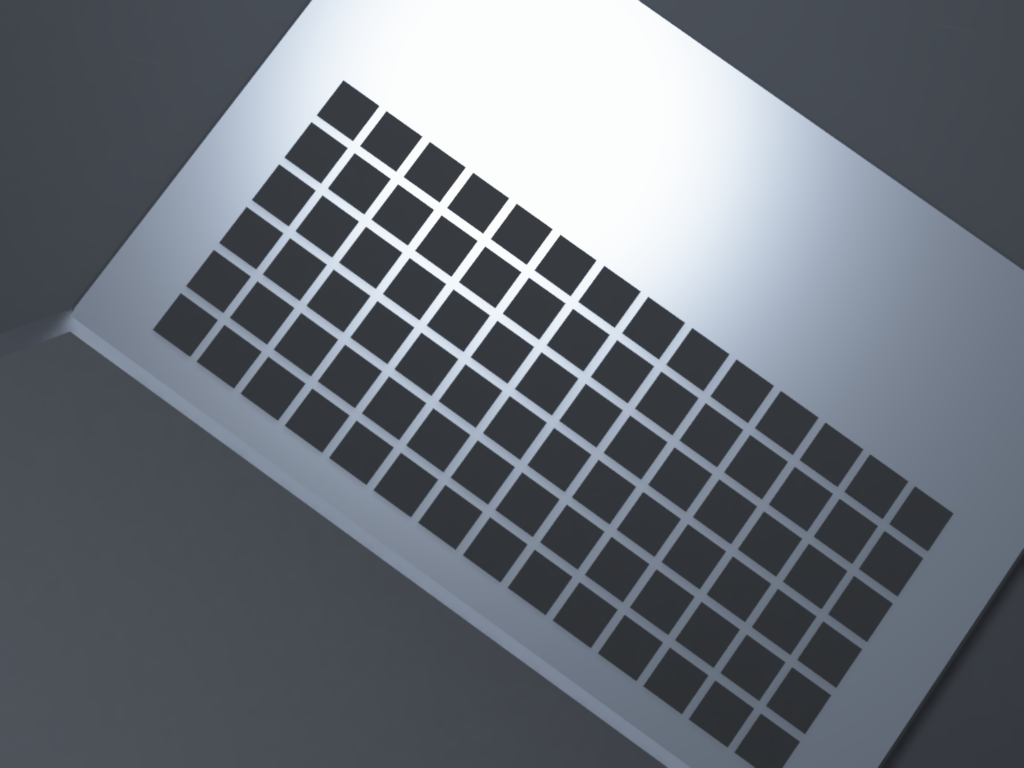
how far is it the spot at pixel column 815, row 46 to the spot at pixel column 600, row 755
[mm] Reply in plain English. 266 millimetres
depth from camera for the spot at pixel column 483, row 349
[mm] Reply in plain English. Depth: 411 millimetres.
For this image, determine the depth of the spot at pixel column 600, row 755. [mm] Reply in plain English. Depth: 374 millimetres.
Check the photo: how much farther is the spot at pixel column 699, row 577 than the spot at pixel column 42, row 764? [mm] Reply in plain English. It's 150 millimetres farther away.
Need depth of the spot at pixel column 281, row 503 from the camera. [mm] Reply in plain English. I'd say 388 millimetres.
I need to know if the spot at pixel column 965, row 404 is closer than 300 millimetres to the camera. no
